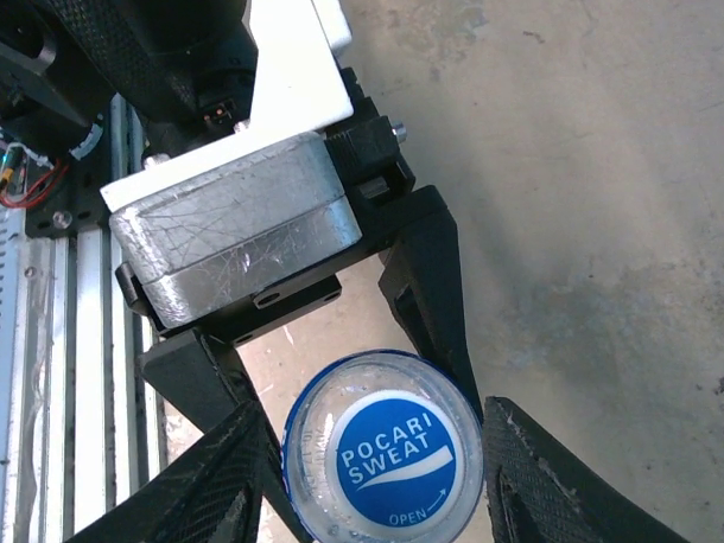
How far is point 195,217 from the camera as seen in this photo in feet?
0.265

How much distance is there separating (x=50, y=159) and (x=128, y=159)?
0.062 metres

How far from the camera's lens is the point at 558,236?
354mm

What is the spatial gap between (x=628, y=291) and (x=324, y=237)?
0.320 meters

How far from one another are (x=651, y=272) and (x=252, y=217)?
1.132 ft

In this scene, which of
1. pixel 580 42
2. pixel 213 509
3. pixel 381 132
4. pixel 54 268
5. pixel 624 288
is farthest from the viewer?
pixel 580 42

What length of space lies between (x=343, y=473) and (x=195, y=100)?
0.409 feet

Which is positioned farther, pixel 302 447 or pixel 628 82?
pixel 628 82

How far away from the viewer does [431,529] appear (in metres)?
0.125

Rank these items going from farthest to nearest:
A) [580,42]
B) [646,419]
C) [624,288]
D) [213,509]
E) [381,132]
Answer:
[580,42], [624,288], [646,419], [381,132], [213,509]

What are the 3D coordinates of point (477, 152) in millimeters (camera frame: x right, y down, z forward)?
(97, -100, 386)

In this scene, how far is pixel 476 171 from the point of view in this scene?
14.95 inches

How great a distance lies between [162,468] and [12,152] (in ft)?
1.041

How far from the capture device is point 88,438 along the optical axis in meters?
0.335

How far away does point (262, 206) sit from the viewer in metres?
0.083

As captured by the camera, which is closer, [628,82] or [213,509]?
[213,509]

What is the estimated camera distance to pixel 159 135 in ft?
0.526

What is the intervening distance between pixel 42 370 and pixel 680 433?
45.6 centimetres

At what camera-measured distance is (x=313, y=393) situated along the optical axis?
0.462ft

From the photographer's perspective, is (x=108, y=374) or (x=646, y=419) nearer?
(x=646, y=419)

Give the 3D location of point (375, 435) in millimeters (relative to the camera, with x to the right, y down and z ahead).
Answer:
(4, 45, 127)

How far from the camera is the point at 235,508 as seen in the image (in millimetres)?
81

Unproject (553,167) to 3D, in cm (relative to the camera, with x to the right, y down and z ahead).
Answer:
(15.6, -8.5, 37.4)
